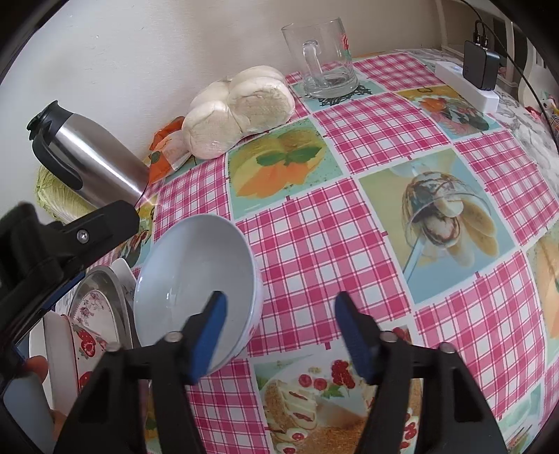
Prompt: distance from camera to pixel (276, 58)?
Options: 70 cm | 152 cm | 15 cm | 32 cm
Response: 32 cm

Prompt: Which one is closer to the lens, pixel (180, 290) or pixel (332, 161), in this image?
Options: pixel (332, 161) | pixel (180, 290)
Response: pixel (180, 290)

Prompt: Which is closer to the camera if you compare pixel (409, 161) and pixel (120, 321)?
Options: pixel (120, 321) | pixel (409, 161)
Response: pixel (120, 321)

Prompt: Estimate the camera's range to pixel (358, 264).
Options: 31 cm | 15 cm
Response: 15 cm

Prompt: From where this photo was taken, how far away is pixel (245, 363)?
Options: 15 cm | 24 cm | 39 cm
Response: 15 cm

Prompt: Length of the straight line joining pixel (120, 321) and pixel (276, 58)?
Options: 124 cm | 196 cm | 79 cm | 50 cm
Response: 50 cm

